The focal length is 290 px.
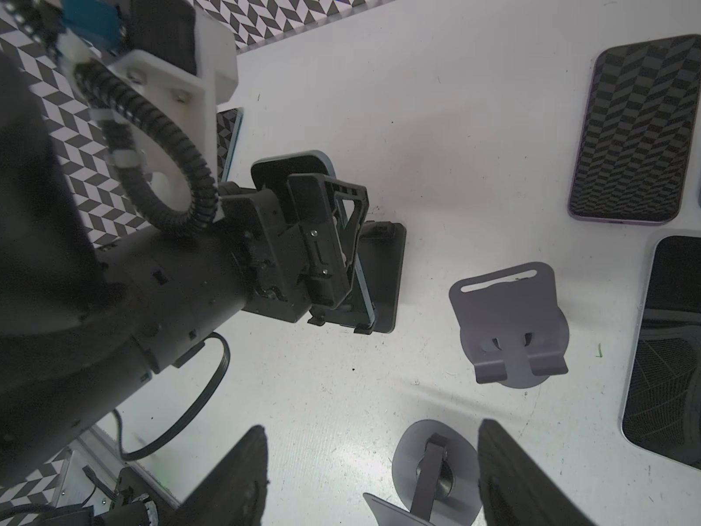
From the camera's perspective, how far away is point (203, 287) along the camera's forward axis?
13.1 centimetres

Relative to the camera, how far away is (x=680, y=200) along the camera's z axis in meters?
0.215

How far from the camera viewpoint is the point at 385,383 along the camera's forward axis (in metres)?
0.299

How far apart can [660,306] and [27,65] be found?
859 millimetres

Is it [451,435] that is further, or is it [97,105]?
[451,435]

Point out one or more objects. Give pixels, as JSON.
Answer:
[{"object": "phone", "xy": [271, 173]}]

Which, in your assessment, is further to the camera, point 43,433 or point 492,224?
point 492,224

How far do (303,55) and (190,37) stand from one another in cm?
42.4

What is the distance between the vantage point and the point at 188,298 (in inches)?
4.92

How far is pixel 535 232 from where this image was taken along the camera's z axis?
0.864 feet

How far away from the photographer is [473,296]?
17.9cm

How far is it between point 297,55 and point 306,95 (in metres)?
0.085

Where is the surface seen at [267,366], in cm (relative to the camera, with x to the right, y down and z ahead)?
(-10.7, 12.8, 38.1)

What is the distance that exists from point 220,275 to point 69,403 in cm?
6.4

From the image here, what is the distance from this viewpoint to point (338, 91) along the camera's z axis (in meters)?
0.431

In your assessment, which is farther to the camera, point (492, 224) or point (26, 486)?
point (26, 486)

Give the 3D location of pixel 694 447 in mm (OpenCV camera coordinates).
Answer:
(231, 116, 181)

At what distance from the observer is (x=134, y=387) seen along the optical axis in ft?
0.377
